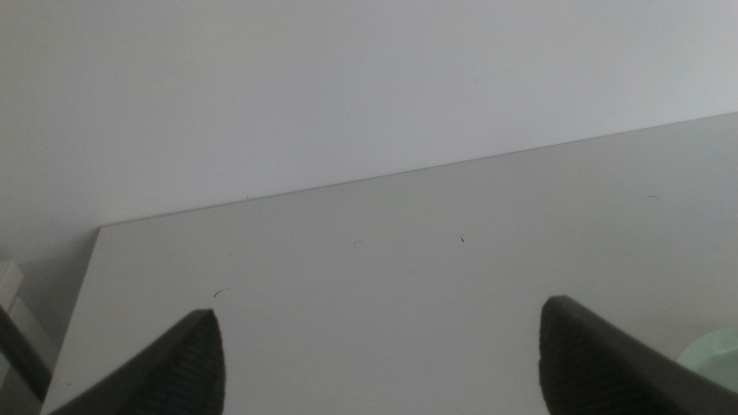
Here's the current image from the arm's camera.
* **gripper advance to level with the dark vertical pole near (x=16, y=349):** 10.4 in
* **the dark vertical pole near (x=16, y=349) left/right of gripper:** left
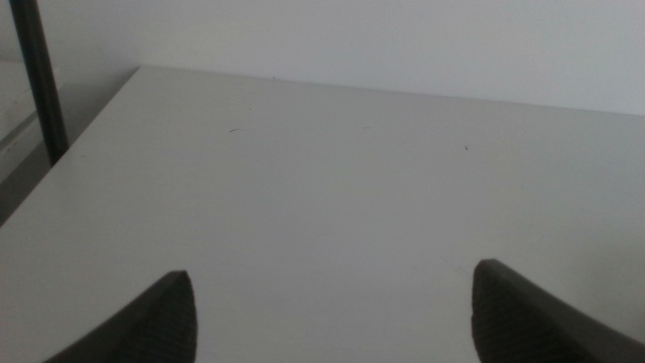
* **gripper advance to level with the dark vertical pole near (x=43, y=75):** 11.9 in
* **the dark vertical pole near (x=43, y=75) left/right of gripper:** left
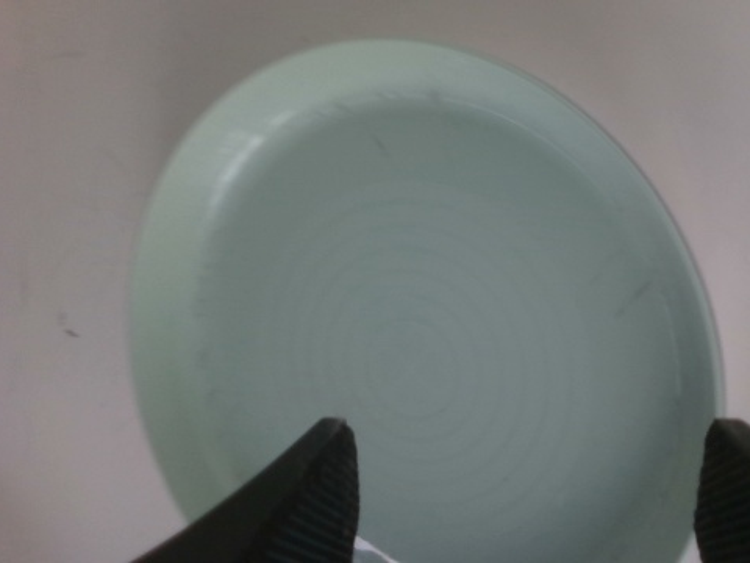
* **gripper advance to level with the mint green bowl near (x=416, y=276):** 3.6 in
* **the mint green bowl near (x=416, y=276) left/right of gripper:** left
